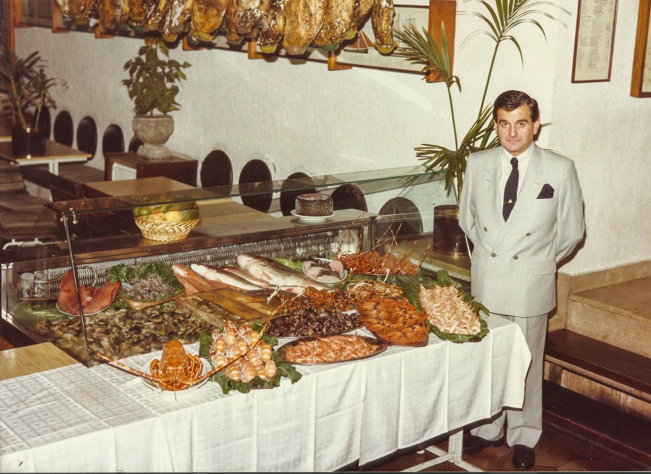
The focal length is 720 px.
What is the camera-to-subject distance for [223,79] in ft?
20.0

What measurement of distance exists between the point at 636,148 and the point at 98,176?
5186mm

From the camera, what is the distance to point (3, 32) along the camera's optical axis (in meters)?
9.48

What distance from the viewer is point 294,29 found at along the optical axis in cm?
336

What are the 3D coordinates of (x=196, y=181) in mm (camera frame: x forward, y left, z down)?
(6449, 1154, -491)

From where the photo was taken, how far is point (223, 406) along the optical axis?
2227mm

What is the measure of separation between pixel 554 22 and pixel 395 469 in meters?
2.29

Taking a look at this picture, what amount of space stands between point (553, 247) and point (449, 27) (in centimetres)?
154

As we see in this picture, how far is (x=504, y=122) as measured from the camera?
9.76 ft

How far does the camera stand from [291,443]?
2.40m

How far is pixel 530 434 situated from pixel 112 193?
3190 millimetres

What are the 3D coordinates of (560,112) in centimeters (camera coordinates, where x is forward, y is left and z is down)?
(370, -120, -64)

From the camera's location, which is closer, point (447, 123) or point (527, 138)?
point (527, 138)

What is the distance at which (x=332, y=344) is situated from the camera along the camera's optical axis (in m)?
2.57

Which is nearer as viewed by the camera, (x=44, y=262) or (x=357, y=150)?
(x=44, y=262)

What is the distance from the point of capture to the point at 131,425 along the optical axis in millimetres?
2072

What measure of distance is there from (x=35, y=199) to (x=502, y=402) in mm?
4290

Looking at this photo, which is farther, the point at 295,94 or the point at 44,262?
the point at 295,94

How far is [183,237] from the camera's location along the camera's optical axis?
2795mm

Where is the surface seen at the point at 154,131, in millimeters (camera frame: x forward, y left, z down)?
(6422, 1520, -935)

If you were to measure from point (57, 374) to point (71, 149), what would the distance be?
4.87 metres

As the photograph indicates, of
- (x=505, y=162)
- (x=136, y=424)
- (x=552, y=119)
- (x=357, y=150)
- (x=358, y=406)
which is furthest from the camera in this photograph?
(x=357, y=150)

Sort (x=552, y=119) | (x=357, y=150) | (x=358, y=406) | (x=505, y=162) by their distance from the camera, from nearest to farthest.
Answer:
(x=358, y=406) < (x=505, y=162) < (x=552, y=119) < (x=357, y=150)
